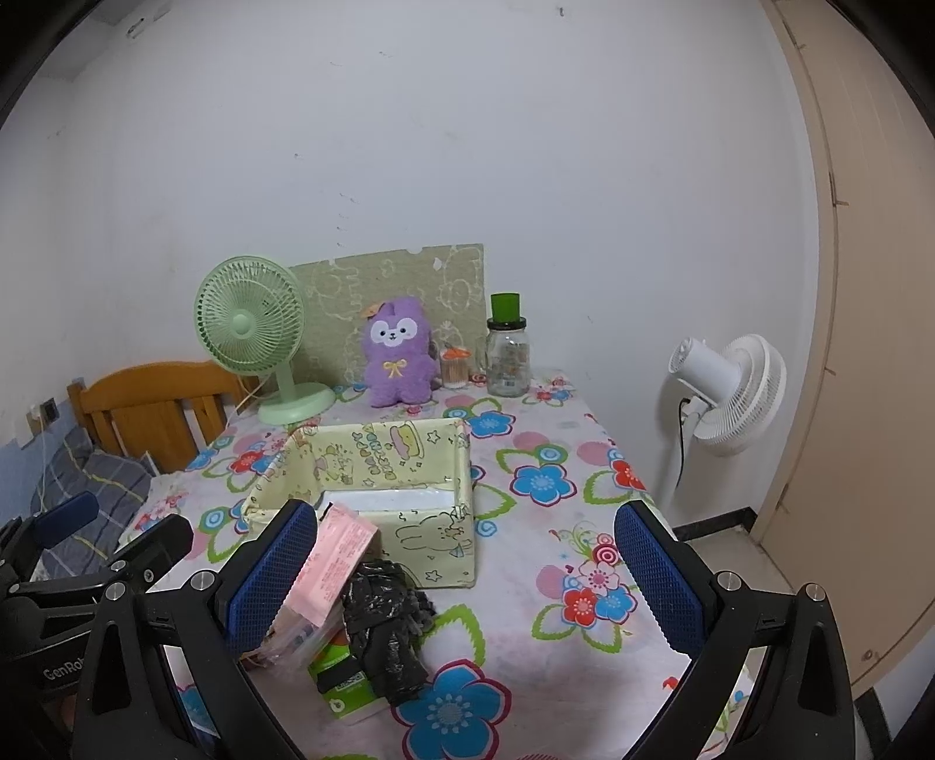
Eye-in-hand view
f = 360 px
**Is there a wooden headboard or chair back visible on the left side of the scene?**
Yes, there is.

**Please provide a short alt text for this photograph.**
Robotic grippers face a table with a floral cover that holds assorted household items.

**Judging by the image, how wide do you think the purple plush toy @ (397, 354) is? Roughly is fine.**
Close to 13 cm.

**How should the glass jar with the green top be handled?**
Grip it gently and keep it upright.

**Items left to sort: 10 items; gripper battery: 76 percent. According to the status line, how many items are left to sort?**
There are 10 items left to sort.

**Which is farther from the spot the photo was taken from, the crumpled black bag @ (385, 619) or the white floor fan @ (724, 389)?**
I think the white floor fan.

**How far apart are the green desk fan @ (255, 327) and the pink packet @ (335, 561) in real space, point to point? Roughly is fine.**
About 45 cm, straight-line.

